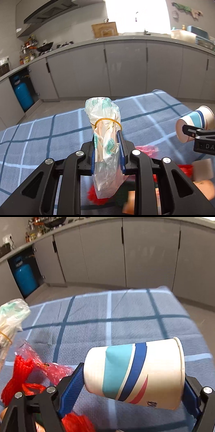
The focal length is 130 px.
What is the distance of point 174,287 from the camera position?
91.7 cm

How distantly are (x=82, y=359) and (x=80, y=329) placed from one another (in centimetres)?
7.2

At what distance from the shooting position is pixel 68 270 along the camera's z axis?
134.3 cm

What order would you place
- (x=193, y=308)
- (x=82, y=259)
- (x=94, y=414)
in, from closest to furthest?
(x=94, y=414), (x=193, y=308), (x=82, y=259)

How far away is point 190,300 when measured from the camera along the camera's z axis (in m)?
0.917

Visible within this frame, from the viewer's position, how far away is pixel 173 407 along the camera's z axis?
7.7cm

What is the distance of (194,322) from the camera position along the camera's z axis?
0.832m

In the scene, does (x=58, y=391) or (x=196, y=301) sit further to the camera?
(x=196, y=301)

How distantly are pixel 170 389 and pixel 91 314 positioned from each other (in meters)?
0.241

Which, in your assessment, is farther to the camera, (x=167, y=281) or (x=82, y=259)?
(x=82, y=259)

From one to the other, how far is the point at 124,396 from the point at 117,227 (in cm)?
106.8

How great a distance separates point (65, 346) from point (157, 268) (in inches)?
36.77

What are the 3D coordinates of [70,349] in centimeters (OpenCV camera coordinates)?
(-7.3, 4.7, 23.2)

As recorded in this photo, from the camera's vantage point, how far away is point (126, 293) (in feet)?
1.068

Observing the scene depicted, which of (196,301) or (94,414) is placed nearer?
(94,414)

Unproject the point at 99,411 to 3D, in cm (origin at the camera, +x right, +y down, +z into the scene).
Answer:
(-1.7, 12.2, 14.8)

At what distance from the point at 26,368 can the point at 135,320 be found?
0.734 feet

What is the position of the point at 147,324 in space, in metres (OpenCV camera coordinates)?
(0.080, -0.001, 0.244)

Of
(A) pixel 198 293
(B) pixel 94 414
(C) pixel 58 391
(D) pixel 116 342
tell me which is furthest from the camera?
(A) pixel 198 293

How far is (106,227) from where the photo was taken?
0.808 metres

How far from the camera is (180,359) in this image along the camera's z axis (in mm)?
80

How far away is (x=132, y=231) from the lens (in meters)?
0.752

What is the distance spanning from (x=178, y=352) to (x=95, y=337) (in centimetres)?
17.5
